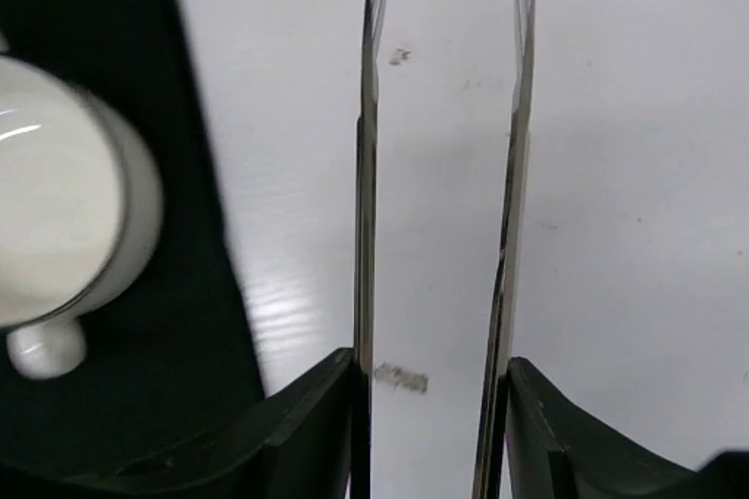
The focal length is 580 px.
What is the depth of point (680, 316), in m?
0.330
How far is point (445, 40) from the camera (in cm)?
29.7
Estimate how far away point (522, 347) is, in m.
0.315
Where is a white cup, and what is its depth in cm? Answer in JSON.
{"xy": [72, 187], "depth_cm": 26.2}
